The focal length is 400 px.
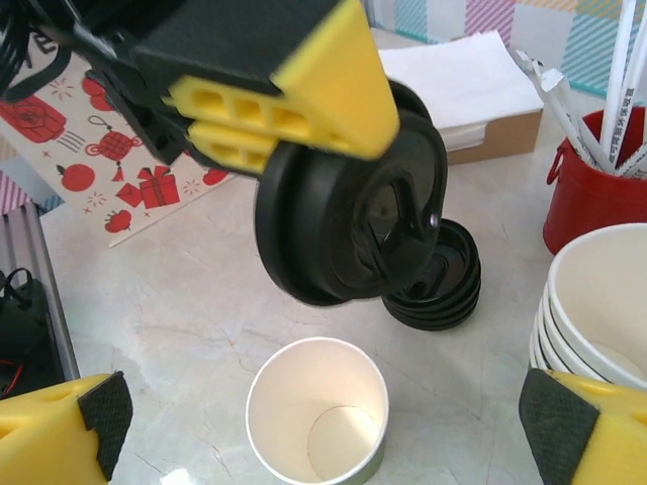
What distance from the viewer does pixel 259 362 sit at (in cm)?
38.5

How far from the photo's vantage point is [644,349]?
23.9cm

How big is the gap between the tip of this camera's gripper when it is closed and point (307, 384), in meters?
0.215

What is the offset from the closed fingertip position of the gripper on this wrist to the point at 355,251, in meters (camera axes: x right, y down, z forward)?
(0.011, -0.033, 0.047)

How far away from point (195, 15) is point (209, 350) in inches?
14.17

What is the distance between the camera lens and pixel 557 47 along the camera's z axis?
0.555 m

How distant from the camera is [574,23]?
518 millimetres

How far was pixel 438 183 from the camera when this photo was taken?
160 millimetres

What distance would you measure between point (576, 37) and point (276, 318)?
21.15 inches

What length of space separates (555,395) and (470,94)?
47.0 cm

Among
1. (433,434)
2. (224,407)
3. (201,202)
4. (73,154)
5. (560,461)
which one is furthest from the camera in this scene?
(201,202)

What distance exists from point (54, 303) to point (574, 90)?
756 millimetres

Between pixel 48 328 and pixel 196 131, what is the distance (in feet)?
1.503

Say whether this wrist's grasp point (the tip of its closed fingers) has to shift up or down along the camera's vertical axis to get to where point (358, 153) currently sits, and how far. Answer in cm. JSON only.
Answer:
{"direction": "up", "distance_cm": 6.1}

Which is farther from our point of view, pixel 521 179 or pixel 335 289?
pixel 521 179

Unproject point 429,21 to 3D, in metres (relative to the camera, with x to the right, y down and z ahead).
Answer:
(0.200, -0.402, 0.713)

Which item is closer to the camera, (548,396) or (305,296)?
(548,396)

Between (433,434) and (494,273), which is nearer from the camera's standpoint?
(433,434)

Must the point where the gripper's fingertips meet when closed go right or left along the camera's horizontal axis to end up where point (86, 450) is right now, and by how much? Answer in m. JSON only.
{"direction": "left", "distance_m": 0.047}

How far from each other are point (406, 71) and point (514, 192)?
227mm

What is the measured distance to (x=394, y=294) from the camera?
1.124 ft

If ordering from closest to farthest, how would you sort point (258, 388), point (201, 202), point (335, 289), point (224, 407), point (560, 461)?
point (560, 461), point (335, 289), point (258, 388), point (224, 407), point (201, 202)

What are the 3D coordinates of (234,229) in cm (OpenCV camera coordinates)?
(-10.9, -1.8, 51.1)

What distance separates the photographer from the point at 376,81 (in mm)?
110

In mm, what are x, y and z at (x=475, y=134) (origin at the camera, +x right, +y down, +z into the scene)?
(182, -126, 458)

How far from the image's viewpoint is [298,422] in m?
0.311

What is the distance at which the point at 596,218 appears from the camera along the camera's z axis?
321 millimetres
